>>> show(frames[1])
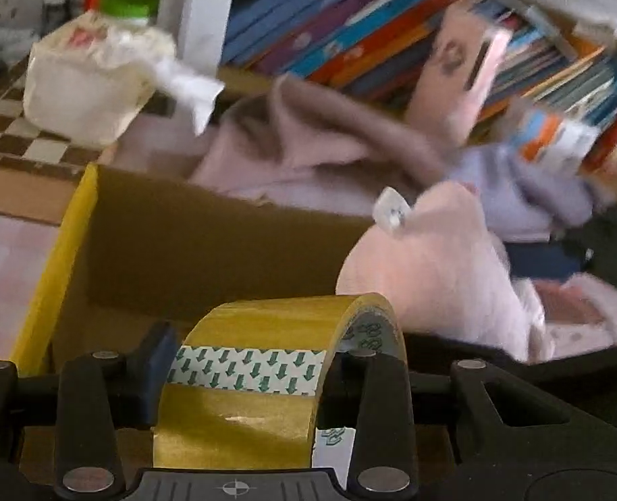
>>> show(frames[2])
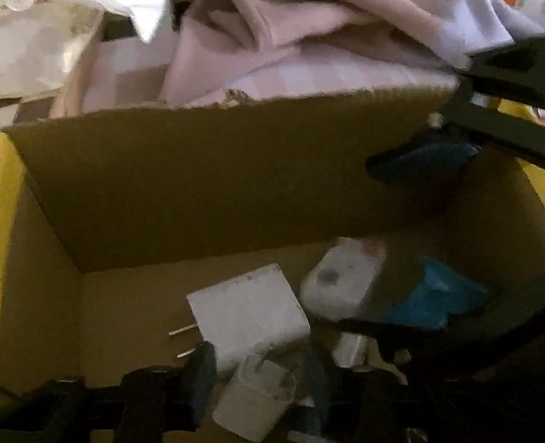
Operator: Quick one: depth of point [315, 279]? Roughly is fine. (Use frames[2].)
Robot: Roughly 0.21 m.
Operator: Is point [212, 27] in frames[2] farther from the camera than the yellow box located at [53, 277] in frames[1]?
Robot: Yes.
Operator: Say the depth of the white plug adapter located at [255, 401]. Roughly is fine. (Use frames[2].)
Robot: Roughly 0.16 m.
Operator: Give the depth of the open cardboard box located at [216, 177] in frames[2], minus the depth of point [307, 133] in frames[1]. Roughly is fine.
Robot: -0.29 m.
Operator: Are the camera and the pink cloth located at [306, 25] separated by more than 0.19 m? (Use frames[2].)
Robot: Yes.
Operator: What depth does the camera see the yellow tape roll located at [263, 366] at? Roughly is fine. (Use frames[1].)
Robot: Roughly 0.11 m.
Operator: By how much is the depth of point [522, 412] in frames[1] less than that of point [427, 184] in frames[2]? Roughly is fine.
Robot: 0.14 m.
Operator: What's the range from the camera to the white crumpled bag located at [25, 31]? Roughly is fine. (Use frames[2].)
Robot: Roughly 0.22 m.
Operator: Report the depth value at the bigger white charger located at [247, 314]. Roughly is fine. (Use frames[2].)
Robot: Roughly 0.20 m.
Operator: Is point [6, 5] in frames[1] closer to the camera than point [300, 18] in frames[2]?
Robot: No.
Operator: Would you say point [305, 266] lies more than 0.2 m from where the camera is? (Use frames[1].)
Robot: Yes.
